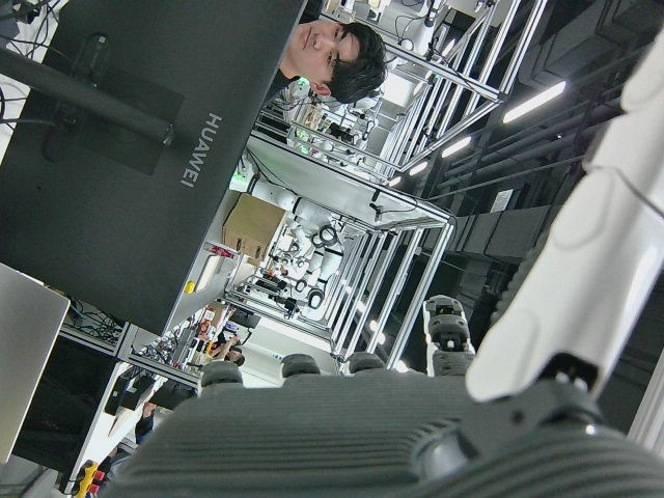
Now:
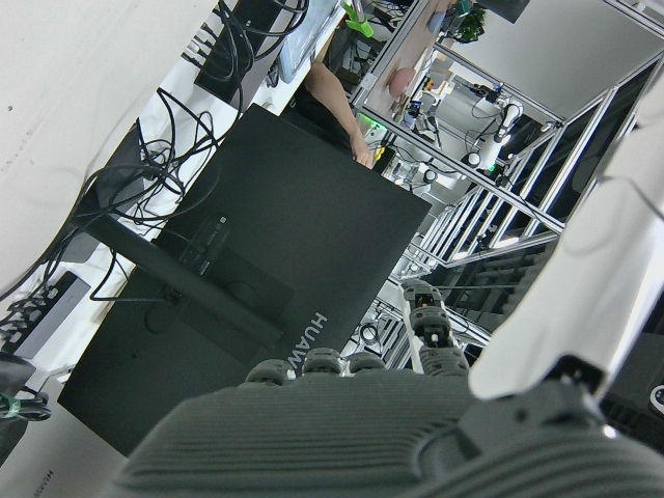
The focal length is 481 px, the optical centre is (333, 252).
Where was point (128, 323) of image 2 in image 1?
[28, 158]
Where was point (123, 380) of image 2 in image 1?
[35, 215]
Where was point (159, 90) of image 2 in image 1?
out of view
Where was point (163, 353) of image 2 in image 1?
[68, 180]
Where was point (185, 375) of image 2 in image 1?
[93, 197]
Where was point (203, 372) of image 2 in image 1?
[110, 191]
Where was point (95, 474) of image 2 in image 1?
[39, 331]
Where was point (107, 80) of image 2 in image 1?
out of view
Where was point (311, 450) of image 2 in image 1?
on the gripper
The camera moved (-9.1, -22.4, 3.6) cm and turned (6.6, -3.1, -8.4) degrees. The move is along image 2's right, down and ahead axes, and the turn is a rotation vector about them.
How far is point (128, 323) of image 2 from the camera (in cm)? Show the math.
Match in image 1: (28, 158)
Lens distortion: small
Corrected for the turn = (28, 158) rotated by (-6.6, 3.1, 8.4) degrees = (81, 177)
Parallax in y = 177 − 323 = -146 px
Pixels from centre = 177 − 252 = -75 px
Depth = (focal length × move down − pixels from centre × move ahead) / parallax = (481 × (-22.4) − (-75) × 3.6) / (-146) = (-10774.4 − (-270)) / (-146) = -10504.4 / (-146) = 71.9 cm
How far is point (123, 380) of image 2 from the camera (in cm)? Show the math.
Match in image 1: (35, 215)
Lens distortion: small
Corrected for the turn = (35, 215) rotated by (-6.6, 3.1, 8.4) degrees = (76, 231)
Parallax in y = 231 − 380 = -149 px
Pixels from centre = 231 − 252 = -21 px
Depth = (focal length × move down − pixels from centre × move ahead) / parallax = (481 × (-22.4) − (-21) × 3.6) / (-149) = (-10774.4 − (-75.6)) / (-149) = -10698.8 / (-149) = 71.8 cm
